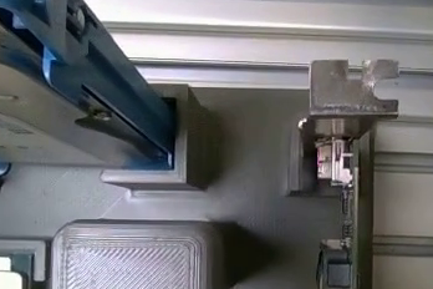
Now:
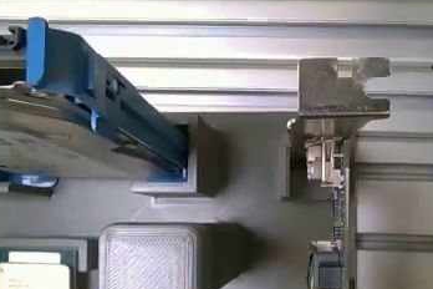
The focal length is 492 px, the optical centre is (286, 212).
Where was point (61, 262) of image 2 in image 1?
[12, 268]
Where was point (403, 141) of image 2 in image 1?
[415, 129]
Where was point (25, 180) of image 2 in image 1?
out of view
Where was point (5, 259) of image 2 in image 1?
out of view
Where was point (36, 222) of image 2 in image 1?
out of view
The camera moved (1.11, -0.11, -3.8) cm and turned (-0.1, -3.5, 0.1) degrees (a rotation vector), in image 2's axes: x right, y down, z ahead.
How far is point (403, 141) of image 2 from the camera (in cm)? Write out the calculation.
Same point in image 1: (415, 129)
Lens distortion: small
With the camera's turn undone = (415, 129) rotated by (0.1, 3.5, -0.1) degrees = (448, 126)
Disparity in x = 448 − 403 = 45 px
Pixels from centre = 448 − 286 = 162 px
Depth = (focal length × move right − pixels from centre × move ahead) / disparity = (492 × 1.11 − 162 × (-3.8)) / 45 = (546.12 − (-615.6)) / 45 = 1161.72 / 45 = 25.8 cm
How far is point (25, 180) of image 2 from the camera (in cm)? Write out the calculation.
Same point in image 1: out of view, so can't triangulate
Estimated depth ≈ 25.1 cm
